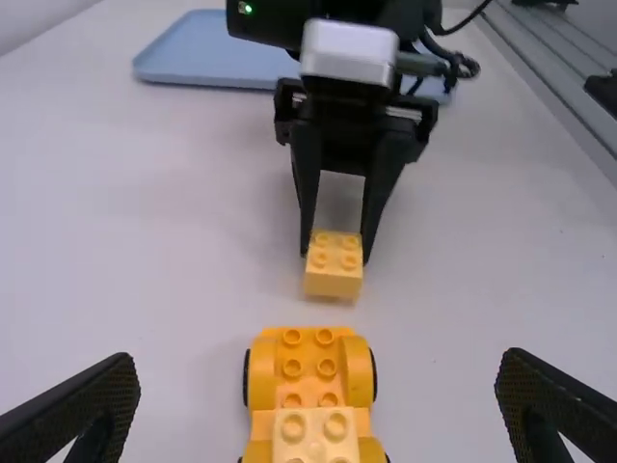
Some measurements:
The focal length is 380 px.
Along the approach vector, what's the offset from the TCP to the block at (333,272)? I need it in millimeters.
Looks like 111 mm.
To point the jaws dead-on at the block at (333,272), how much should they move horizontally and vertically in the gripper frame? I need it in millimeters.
It's 9 mm right and 39 mm down.
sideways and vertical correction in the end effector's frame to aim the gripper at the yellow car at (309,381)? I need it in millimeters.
Move 4 mm left and 63 mm down.
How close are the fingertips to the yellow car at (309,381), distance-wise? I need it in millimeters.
Roughly 84 mm.
